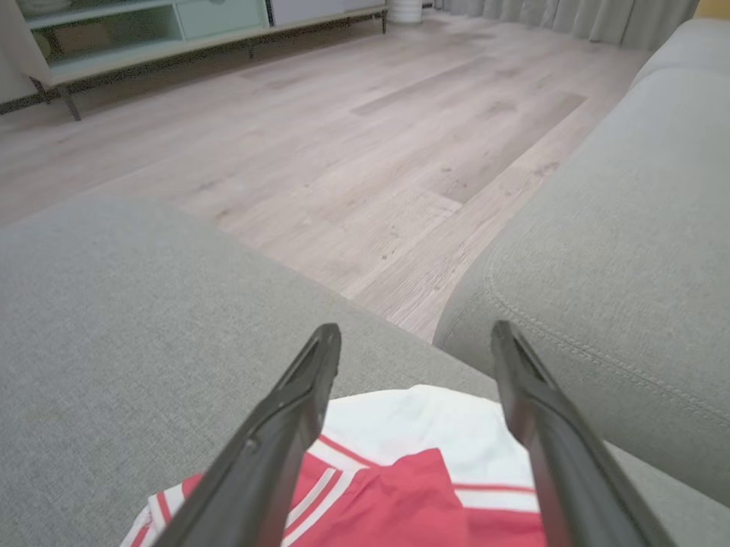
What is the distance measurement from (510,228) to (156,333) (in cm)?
37.2

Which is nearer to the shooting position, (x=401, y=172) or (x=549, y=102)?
(x=401, y=172)

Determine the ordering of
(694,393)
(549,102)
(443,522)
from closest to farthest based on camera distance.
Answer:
(443,522) < (694,393) < (549,102)

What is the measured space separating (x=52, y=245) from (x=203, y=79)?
1831 mm

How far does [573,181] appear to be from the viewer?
1.601 feet

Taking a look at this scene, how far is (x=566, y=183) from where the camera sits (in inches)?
19.29

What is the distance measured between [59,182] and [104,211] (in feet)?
3.483

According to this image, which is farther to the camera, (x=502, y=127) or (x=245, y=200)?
(x=502, y=127)

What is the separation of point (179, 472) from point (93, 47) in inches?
81.67

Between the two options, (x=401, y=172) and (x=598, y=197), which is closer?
(x=598, y=197)

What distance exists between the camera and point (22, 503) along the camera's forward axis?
199 mm

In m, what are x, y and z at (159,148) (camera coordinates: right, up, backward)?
(-0.697, 0.424, -1.394)

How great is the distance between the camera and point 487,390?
0.854 ft

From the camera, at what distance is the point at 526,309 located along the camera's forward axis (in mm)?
350

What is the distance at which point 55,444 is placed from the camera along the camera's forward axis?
224 millimetres

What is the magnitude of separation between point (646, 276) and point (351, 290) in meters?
0.587

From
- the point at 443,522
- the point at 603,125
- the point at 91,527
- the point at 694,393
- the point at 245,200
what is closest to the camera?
the point at 443,522

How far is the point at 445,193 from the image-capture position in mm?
1124

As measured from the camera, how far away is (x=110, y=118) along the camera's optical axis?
1.608 m

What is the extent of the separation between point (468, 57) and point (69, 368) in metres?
2.447

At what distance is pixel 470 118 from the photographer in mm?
1526

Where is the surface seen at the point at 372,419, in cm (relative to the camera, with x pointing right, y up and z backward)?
(0.4, -8.6, -21.6)

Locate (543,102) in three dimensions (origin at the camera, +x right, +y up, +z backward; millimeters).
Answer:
(799, 768, -1656)
